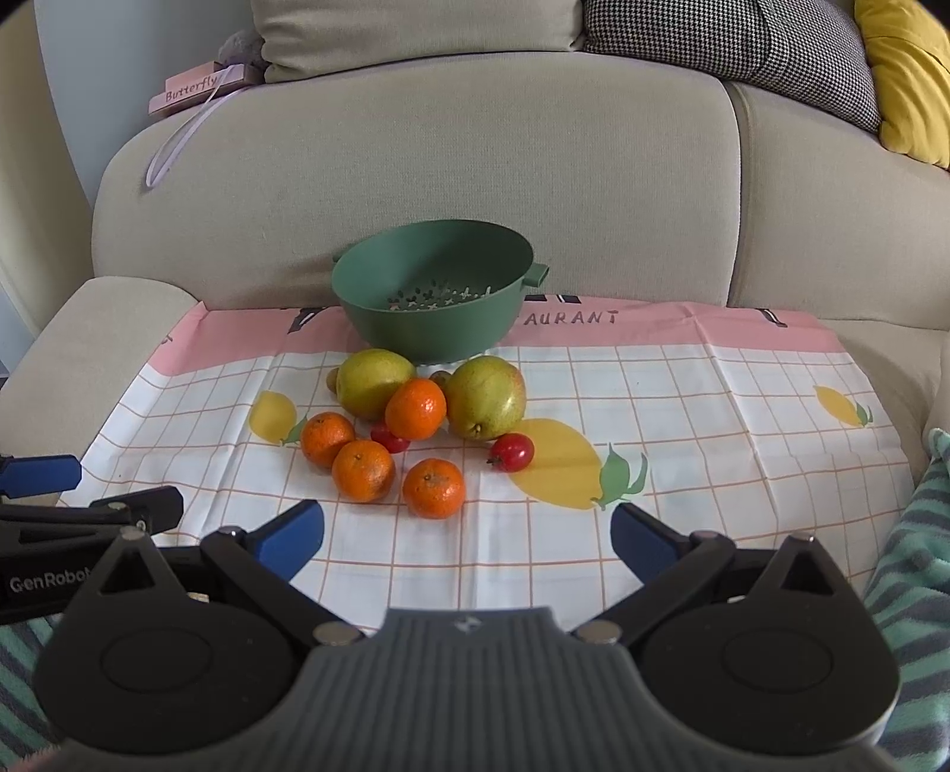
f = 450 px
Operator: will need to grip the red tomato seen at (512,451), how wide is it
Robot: Approximately 1.2 in.
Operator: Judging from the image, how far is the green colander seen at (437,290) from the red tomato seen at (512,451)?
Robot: 10.2 in
